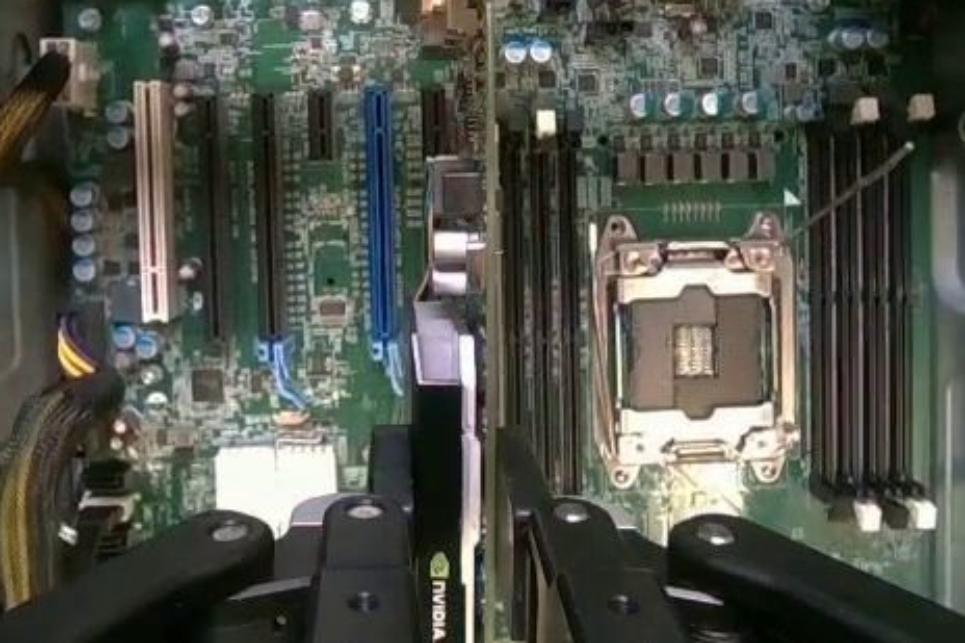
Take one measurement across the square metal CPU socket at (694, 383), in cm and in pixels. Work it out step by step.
Actual size ≈ 8.2 cm
Edges: (692, 243), (696, 461)
Size in pixels = sqrt((696 - 692)^2 + (461 - 243)^2) = 218 px
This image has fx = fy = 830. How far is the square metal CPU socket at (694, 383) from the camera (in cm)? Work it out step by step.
Depth = focal length * actual size / size in pixels = 830 * 8.2 / 218 = 31.2 cm
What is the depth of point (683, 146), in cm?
30.3
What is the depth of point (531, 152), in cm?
29.9
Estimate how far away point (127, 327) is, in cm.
29.7
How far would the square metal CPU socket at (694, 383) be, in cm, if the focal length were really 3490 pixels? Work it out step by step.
Depth = focal length * actual size / size in pixels = 3490 * 8.2 / 218 = 131.3 cm
